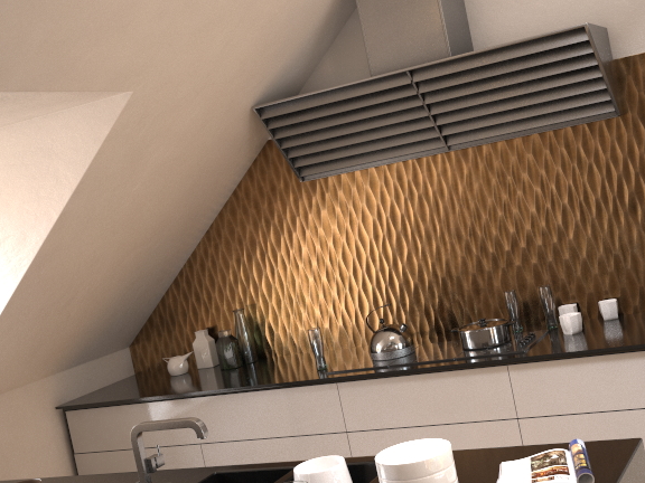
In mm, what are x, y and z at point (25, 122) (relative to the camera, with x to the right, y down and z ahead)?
(-1145, -461, 3895)

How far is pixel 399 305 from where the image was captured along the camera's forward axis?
4.66m

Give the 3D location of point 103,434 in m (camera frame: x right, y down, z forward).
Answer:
(-1.04, 0.92, 4.81)

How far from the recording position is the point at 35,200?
12.9ft

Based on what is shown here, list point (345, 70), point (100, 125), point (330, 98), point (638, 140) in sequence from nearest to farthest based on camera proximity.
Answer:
point (100, 125)
point (638, 140)
point (330, 98)
point (345, 70)

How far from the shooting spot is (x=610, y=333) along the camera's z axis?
12.6 ft

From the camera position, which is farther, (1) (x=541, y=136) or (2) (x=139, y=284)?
(2) (x=139, y=284)

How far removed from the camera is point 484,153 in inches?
172

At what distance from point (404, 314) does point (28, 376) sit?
70.1 inches

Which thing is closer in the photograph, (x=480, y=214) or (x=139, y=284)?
(x=480, y=214)

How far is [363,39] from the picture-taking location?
4.55 m

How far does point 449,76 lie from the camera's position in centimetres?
409

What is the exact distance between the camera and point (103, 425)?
4804 mm

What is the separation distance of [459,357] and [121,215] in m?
1.55

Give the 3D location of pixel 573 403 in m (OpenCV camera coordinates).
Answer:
(0.95, 0.61, 3.71)

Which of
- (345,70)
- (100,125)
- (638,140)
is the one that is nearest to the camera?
(100,125)

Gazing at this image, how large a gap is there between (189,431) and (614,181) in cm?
219

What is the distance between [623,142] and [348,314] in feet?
5.05

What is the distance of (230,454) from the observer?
14.7ft

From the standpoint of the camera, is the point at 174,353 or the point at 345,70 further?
the point at 174,353

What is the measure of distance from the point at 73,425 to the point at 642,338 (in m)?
2.75

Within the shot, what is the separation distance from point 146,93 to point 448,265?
1607 millimetres

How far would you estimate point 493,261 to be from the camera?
14.5ft
